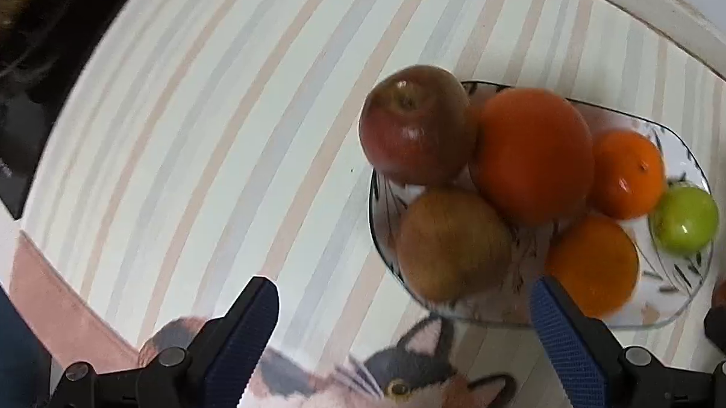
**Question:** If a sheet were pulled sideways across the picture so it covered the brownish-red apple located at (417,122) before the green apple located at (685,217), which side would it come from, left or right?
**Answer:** left

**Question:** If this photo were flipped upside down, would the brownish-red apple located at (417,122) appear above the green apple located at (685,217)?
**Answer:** no

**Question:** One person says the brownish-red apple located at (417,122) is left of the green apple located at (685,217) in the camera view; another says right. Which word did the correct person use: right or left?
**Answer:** left

